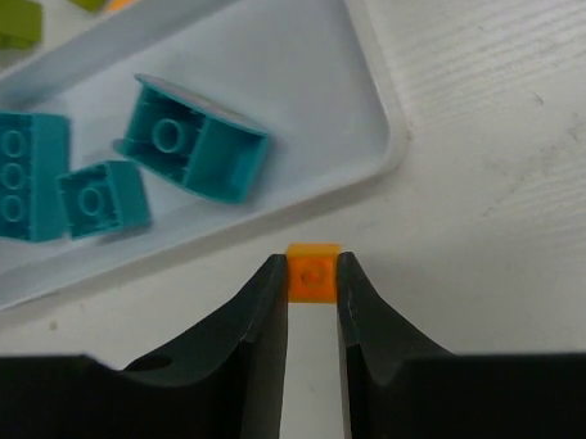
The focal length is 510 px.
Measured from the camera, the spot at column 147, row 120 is twenty-one centimetres away.
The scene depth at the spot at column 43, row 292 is twenty-seven centimetres.
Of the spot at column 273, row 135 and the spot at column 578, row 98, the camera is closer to the spot at column 578, row 98.
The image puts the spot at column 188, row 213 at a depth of twenty-five centimetres.
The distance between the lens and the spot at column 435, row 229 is twenty-one centimetres.
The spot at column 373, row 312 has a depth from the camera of ten centimetres.
